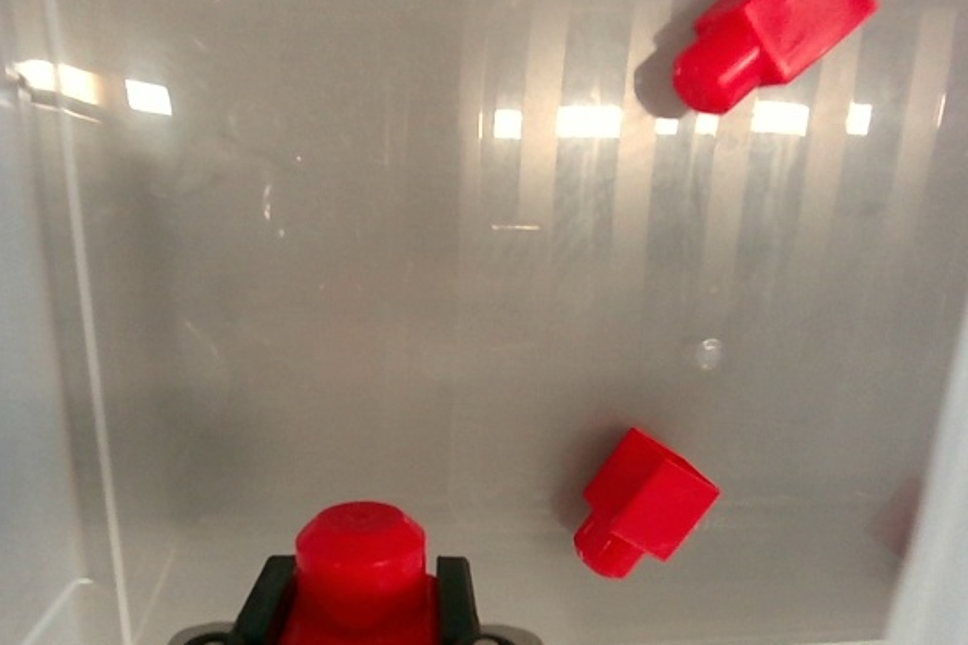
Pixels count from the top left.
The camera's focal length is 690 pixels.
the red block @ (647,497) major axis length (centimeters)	5.9
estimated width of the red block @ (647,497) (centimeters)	4.1
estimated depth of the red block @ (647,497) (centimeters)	26.6
